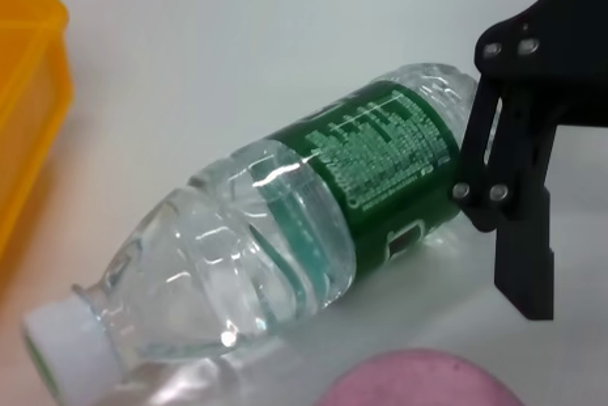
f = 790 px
<question>Sliding the white cap at [66, 338] toward the bottle at [270, 233]? Push it left or right, as the camera sees it?</question>
<answer>right</answer>
<question>If I crop a thin strip at a time from the right side, which of the bottle at [270, 233] or the white cap at [66, 338] stays in the picture longer?</question>
<answer>the white cap</answer>
